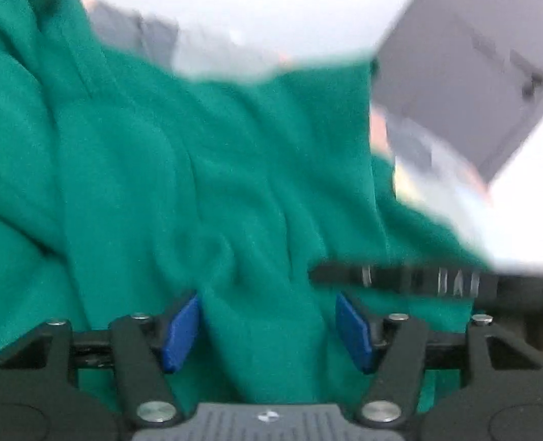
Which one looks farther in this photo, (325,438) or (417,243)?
(417,243)

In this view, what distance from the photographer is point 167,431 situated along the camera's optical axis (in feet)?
0.176

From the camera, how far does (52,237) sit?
19.4 centimetres

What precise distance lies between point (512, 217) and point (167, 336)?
1.401 m

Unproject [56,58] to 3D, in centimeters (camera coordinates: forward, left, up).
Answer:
(24.2, 16.8, 12.5)

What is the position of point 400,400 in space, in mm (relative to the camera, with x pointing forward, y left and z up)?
(62, -24, -34)

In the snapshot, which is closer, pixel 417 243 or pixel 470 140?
pixel 417 243

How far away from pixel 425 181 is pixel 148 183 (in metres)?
0.597

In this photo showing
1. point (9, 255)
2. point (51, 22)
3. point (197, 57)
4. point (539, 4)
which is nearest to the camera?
point (9, 255)

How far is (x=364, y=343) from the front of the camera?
0.099 m

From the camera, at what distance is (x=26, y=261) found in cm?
18.3

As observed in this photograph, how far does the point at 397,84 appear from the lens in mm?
1649

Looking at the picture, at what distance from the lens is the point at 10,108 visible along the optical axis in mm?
200

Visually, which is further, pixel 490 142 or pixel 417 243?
pixel 490 142

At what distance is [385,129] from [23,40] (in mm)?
660

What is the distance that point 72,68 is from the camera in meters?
0.237

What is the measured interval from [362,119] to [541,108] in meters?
1.194

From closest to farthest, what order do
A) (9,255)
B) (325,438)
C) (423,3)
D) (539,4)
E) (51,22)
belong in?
(325,438)
(9,255)
(51,22)
(539,4)
(423,3)

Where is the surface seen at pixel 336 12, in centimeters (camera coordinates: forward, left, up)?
(157.9, -30.8, 97.3)

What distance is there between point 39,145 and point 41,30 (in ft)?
0.457

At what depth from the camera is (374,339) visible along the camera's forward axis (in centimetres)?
9.7

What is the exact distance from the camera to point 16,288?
17.2cm

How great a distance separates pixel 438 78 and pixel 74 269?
5.410 ft
